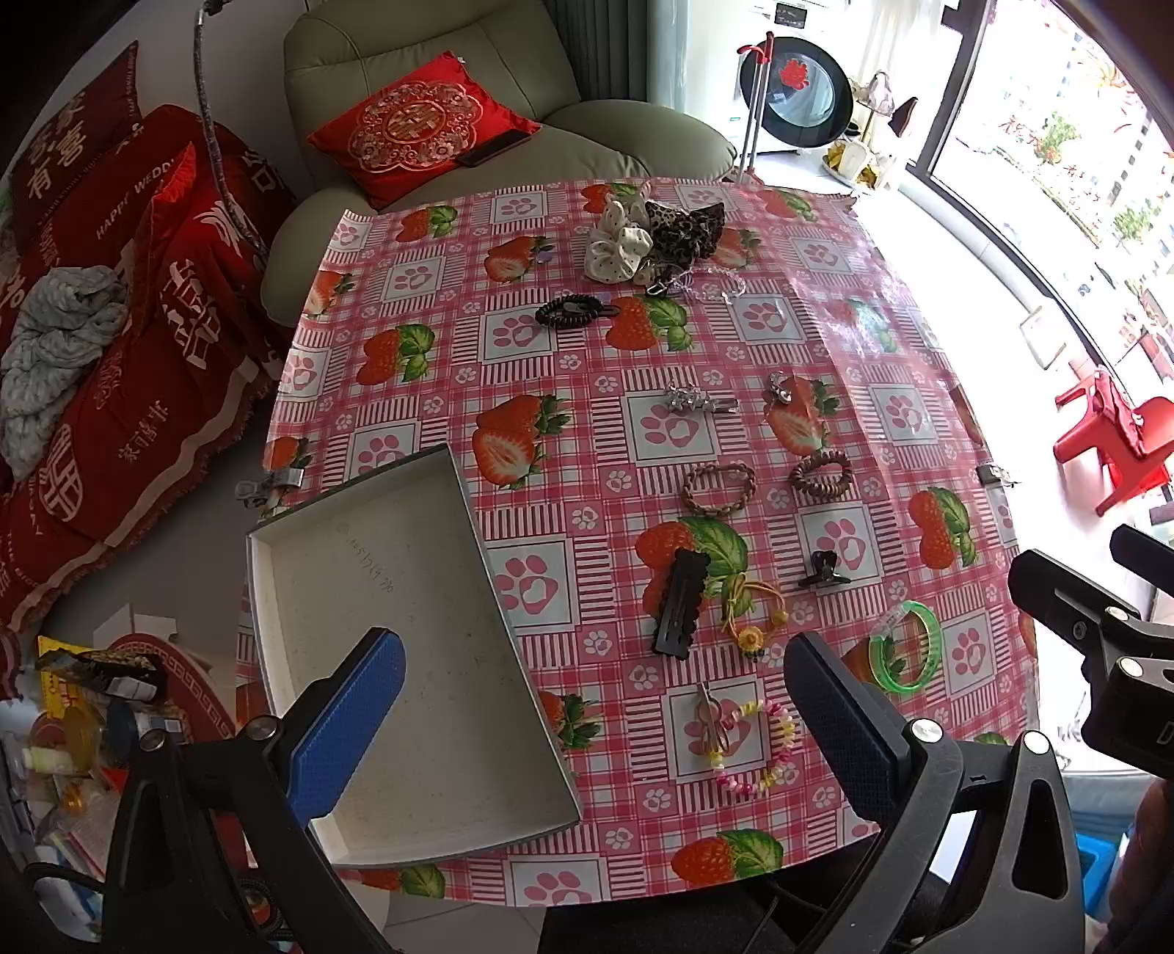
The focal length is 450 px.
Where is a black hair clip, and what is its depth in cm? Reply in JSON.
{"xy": [679, 602], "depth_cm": 31.2}
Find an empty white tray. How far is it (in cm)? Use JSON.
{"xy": [294, 610], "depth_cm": 31.7}
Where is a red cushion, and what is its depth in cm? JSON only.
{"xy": [419, 136], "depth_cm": 68.6}
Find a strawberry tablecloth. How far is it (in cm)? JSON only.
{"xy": [903, 412], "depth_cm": 37.4}
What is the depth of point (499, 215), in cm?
49.8
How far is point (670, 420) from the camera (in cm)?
37.3
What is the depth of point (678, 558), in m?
0.323
